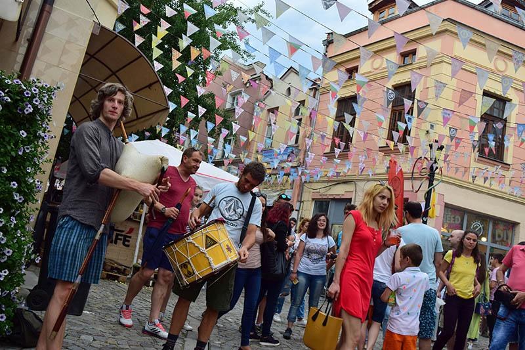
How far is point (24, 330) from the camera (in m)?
3.709
